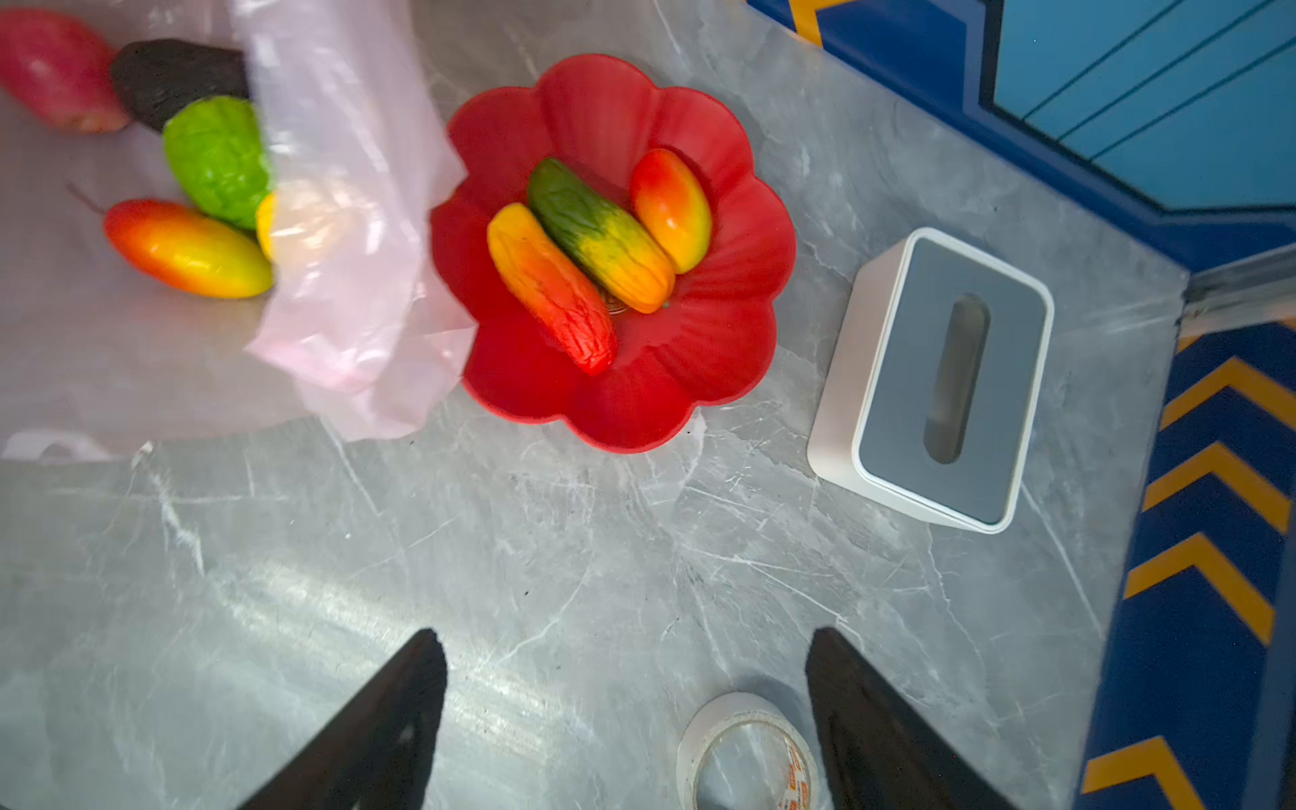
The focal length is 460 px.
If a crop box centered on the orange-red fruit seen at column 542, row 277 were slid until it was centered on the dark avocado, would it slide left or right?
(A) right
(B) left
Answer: (B)
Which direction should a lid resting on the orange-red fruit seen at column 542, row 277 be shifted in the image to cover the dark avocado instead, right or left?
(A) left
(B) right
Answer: (A)
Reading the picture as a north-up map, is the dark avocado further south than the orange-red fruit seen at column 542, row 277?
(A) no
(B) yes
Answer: (A)
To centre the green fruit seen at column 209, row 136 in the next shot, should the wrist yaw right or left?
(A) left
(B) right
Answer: (A)
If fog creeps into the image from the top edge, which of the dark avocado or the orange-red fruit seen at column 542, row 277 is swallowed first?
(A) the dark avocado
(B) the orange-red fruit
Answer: (A)
